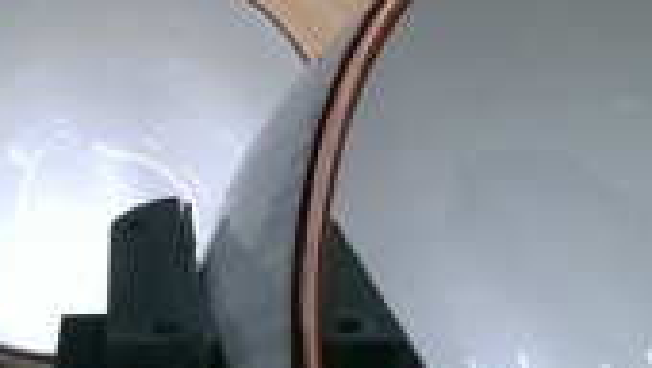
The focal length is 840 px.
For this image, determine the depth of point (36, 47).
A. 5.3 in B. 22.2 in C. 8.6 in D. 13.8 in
C
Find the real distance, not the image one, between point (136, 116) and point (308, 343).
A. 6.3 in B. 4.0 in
A
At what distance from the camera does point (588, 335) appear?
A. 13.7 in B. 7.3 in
B
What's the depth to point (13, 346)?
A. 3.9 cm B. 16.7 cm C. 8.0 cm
B
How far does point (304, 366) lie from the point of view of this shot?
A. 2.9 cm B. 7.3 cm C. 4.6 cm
B
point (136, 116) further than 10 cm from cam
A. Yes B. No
A
